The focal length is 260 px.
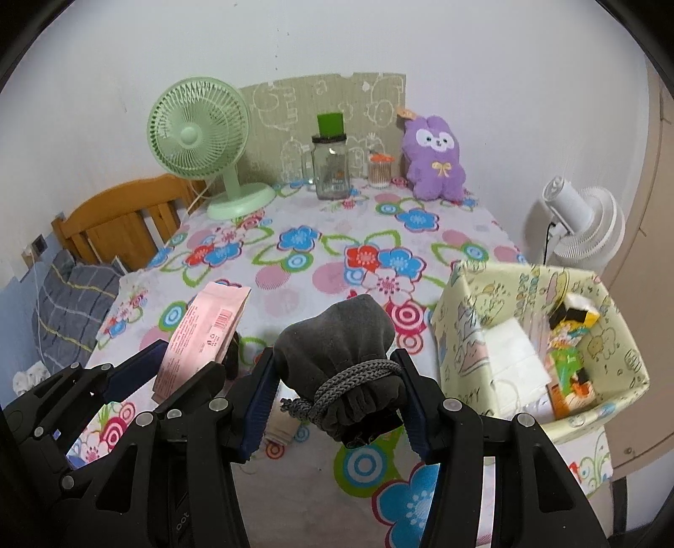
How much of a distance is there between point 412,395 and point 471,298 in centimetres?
12.1

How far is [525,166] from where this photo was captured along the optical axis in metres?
0.548

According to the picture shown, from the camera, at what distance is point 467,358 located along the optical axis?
0.157 metres

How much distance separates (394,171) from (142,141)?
2.475 ft

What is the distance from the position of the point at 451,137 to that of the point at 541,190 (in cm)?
40.8

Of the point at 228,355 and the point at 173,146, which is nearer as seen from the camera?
the point at 228,355

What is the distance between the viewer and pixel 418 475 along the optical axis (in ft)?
0.551

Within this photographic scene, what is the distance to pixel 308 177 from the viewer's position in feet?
2.119

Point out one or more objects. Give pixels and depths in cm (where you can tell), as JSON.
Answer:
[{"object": "white fan", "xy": [576, 223]}, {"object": "yellow-green paper box", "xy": [538, 337], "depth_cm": 19.3}, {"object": "packet", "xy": [202, 333], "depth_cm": 14.1}, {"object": "grey drawstring pouch", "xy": [337, 337], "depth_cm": 10.0}]

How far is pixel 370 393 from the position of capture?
84mm

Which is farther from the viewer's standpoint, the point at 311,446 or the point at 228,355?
the point at 228,355

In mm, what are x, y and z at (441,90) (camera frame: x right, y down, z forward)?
(258, -481, 454)

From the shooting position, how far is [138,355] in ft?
0.380

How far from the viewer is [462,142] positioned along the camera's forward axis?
541 millimetres

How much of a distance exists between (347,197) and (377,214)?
10.4 cm

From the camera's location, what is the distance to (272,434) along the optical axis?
0.644 feet

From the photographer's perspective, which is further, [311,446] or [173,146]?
[173,146]

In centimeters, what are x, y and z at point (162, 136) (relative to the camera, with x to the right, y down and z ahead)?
(-32.7, -28.9, 34.7)
